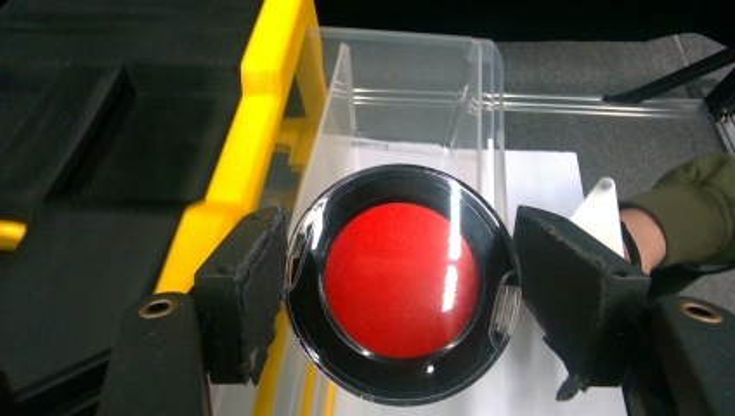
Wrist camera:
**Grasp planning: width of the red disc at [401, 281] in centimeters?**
3.4 centimeters

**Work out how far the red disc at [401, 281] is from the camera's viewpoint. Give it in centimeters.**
8.3 centimeters

